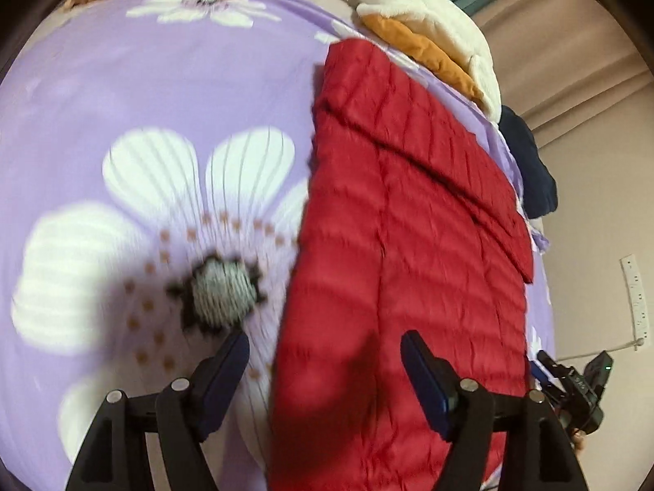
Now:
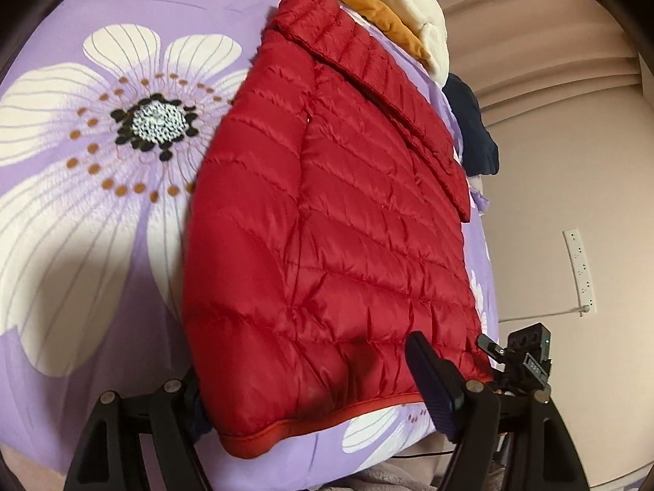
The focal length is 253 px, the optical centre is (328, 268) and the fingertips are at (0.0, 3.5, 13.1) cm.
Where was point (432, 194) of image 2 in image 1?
[498, 273]
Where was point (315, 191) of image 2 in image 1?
[392, 351]
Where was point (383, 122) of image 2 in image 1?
[453, 209]
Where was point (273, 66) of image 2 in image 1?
[336, 183]
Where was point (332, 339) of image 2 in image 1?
[396, 476]
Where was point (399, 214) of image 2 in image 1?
[468, 332]
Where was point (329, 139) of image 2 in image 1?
[404, 272]
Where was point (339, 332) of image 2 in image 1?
[402, 469]
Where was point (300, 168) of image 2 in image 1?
[378, 327]
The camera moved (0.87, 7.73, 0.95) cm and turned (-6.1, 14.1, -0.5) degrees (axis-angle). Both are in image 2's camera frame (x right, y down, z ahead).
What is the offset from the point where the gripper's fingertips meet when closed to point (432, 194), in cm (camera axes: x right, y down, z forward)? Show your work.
In image 1: (498, 273)
Lens distortion: too large to triangulate
Depth by eye ≈ 30.3 cm
Right of the camera ≈ 13.6 cm
Down from the camera ≈ -9.9 cm
From the fingertips = (right, down, depth) − fingertips = (13.6, -9.9, 30.3) − (0.0, 3.5, 13.1) = (13.6, -13.4, 17.2) cm
If I closed now, would that point be between the fingertips? no
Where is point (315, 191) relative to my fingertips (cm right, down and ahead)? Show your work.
In image 1: (392, 351)
Lens distortion: small
With the camera's turn undone = (392, 351) rotated by (6.1, -14.1, 0.5) degrees = (327, 320)
Disparity in y = 320 − 191 = 129 px
Pixels from centre = 320 − 268 = 52 px
Depth = (focal length × move down − pixels from centre × move ahead) ÷ disparity = (253 × 7.73 − 52 × 0.95) ÷ 129 = (1955.69 − 49.4) ÷ 129 = 1906.29 ÷ 129 = 14.8 cm
Right of the camera ≈ -0.8 cm
Down from the camera ≈ -4.7 cm
From the fingertips = (right, down, depth) − fingertips = (-0.8, -4.7, 14.8) − (0.0, 3.5, 13.1) = (-0.8, -8.2, 1.7) cm
If I closed now, would that point be between the fingertips? no
